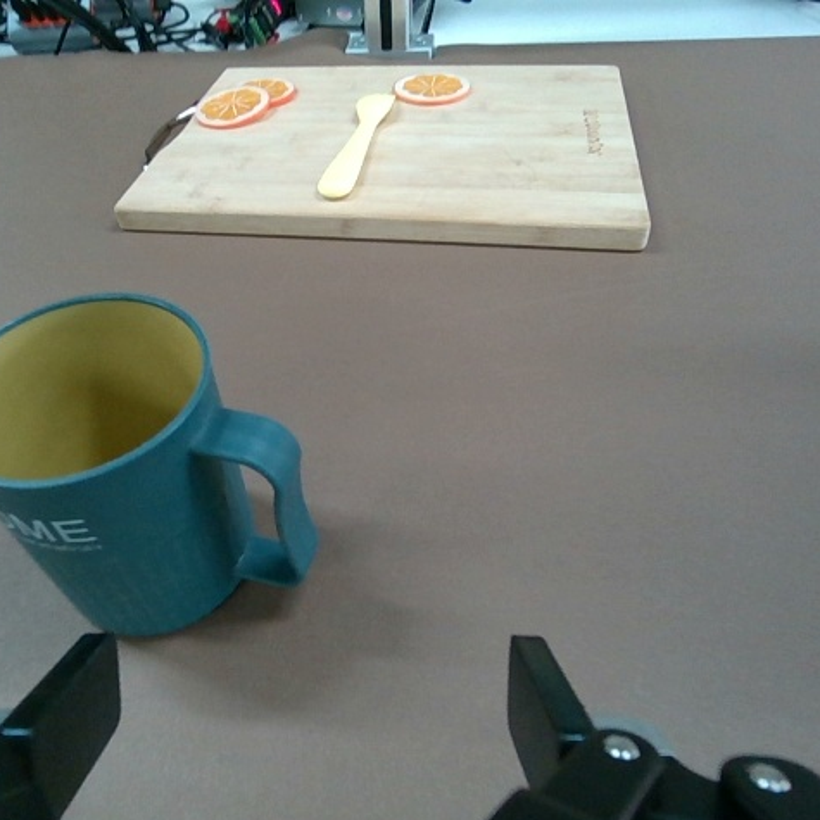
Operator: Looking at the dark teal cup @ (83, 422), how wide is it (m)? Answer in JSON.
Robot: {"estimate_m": 0.077}
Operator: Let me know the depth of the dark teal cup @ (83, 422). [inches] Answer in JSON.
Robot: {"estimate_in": 10.1}
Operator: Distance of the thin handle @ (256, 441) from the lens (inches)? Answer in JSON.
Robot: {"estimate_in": 7.9}
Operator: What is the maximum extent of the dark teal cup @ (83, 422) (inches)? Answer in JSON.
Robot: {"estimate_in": 4.8}
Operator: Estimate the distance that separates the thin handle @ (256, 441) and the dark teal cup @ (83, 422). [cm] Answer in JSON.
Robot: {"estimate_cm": 9.5}
